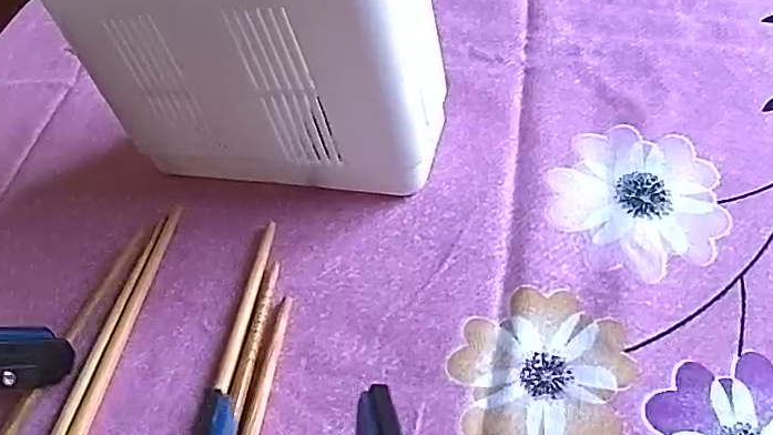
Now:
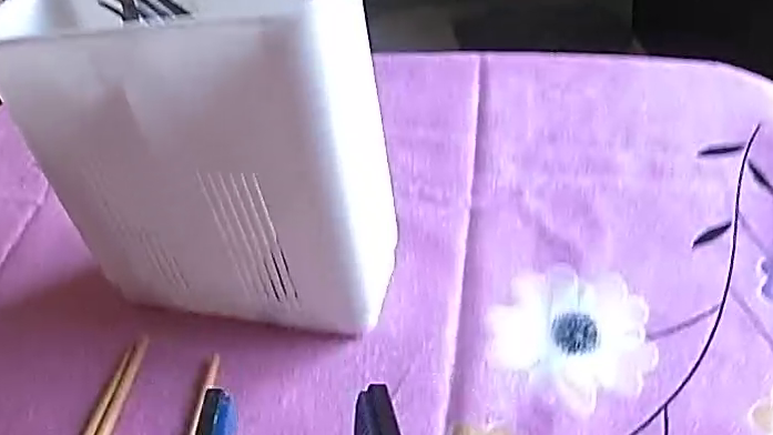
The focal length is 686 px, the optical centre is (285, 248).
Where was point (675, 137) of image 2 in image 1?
[739, 2]
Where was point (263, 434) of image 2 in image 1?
[303, 304]
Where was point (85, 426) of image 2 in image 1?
[114, 302]
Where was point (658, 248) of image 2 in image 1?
[726, 110]
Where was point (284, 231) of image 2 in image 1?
[321, 75]
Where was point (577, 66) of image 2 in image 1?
out of view
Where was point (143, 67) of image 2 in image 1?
out of view
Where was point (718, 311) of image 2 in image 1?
out of view
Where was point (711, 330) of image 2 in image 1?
out of view
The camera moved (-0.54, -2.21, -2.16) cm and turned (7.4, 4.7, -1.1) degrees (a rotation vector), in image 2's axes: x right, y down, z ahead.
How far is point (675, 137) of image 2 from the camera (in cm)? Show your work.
Match in image 1: (739, 2)
Lens distortion: too large to triangulate
Depth ≈ 33.2 cm
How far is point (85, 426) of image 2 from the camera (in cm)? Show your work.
Match in image 1: (114, 302)
Lens distortion: too large to triangulate
Depth ≈ 29.0 cm
